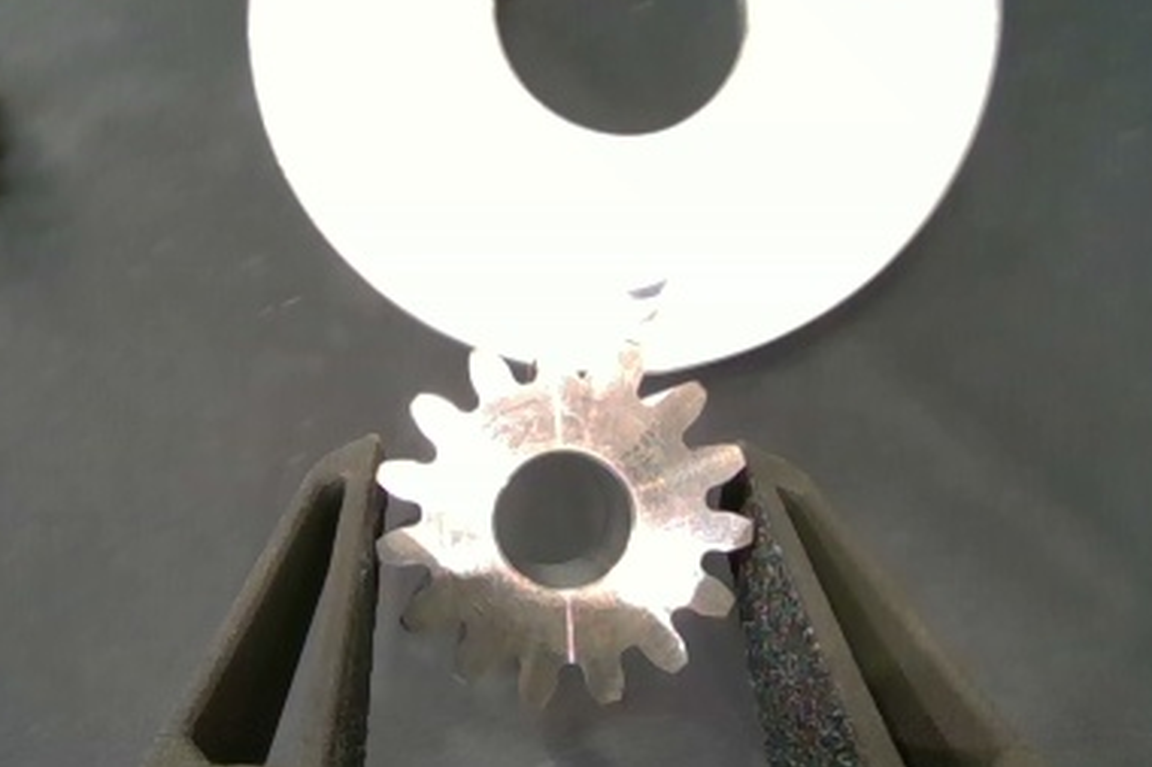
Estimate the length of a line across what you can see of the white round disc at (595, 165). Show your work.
Real size ~ 12.7 cm
Opposite edges: (280, 165), (956, 165)
Size in pixels = 956 - 280 = 676 px
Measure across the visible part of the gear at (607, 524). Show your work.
Real size ~ 3.9 cm
Opposite edges: (385, 533), (746, 519)
Size in pixels = sqrt((746 - 385)**2 + (533 - 519)**2) = 361 px
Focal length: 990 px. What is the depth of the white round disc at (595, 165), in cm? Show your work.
Depth = focal length * real size / size in pixels = 990 * 12.7 / 676 = 18.6 cm
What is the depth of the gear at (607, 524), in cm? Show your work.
Depth = focal length * real size / size in pixels = 990 * 3.9 / 361 = 10.7 cm
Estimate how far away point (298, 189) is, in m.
0.188
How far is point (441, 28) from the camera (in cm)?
18.7
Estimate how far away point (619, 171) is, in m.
0.185
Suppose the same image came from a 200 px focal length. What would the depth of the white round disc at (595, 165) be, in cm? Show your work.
Depth = focal length * real size / size in pixels = 200 * 12.7 / 676 = 3.8 cm
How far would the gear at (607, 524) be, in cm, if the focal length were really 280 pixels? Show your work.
Depth = focal length * real size / size in pixels = 280 * 3.9 / 361 = 3.0 cm
